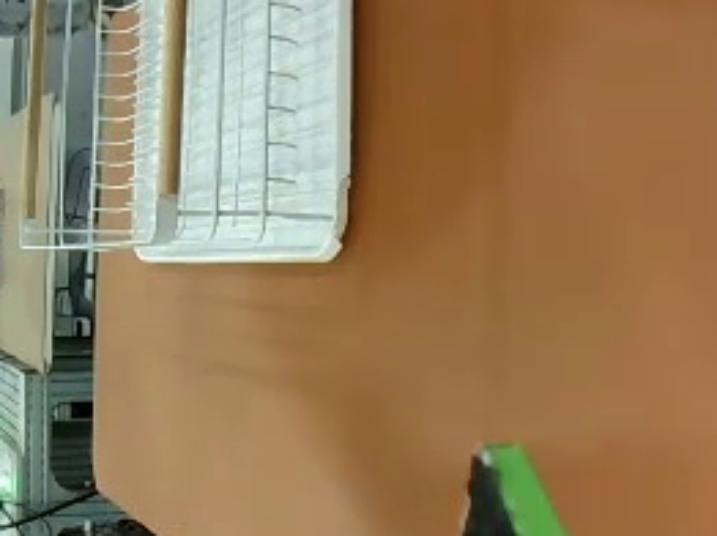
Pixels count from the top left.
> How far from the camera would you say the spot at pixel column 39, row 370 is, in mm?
1841 mm
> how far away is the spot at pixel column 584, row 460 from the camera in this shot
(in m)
0.506 m
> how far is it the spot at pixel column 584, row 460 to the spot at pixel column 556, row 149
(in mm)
167 mm
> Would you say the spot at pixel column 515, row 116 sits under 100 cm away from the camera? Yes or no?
yes
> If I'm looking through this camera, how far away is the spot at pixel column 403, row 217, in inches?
26.2 in
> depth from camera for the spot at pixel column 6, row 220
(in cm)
208.8 cm
